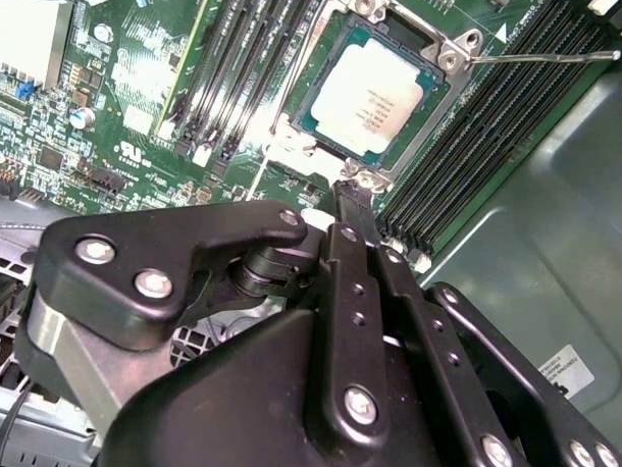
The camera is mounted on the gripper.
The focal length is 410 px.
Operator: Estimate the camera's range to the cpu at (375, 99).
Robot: That's 189 mm.
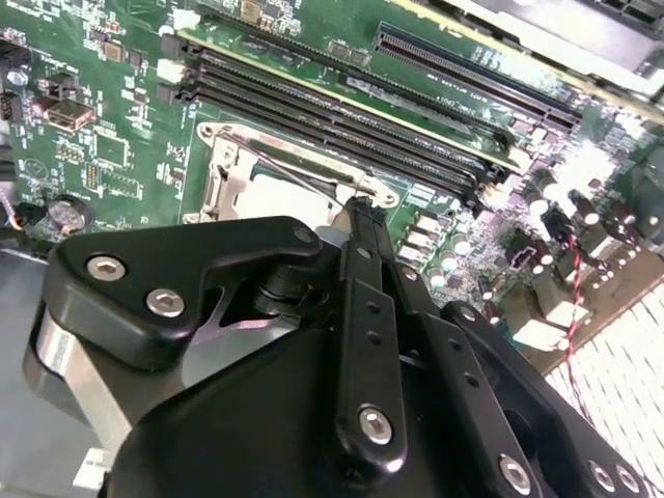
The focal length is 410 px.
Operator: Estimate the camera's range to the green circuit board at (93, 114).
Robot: That's 194 mm.
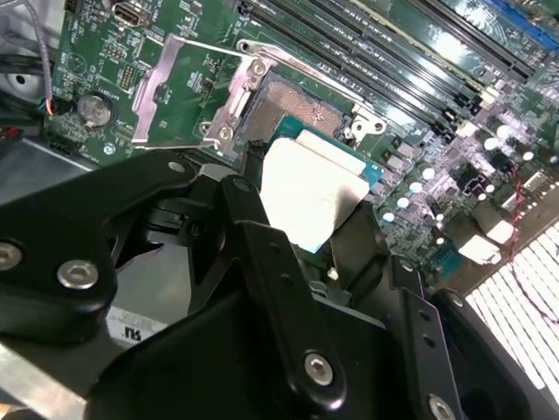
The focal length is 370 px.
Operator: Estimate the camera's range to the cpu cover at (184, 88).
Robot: That's 222 mm.
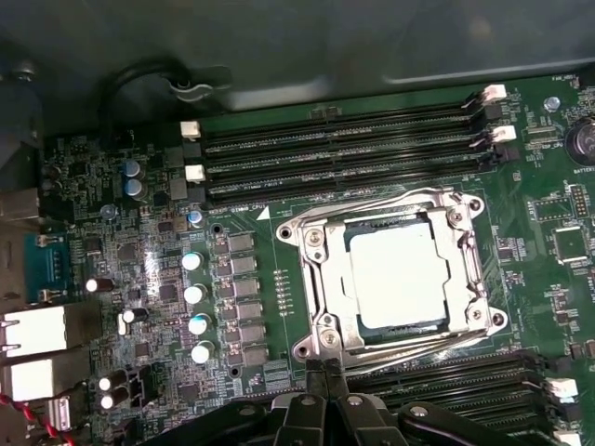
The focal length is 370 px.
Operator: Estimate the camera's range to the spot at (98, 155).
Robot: That's 178 mm.
